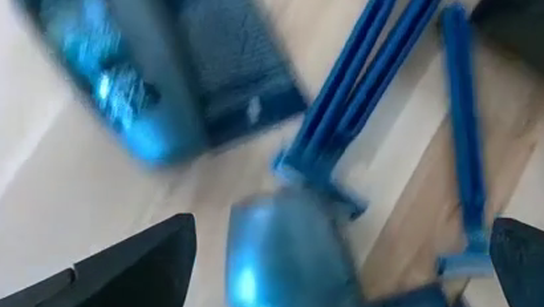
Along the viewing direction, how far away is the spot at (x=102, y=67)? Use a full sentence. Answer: The spot at (x=102, y=67) lies at roughly 5.7 inches from the camera.
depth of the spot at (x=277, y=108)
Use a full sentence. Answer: Measured from the camera, the spot at (x=277, y=108) is 6.8 inches away.
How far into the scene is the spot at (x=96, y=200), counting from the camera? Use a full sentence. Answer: From the look of it, the spot at (x=96, y=200) is 6.6 inches from the camera.
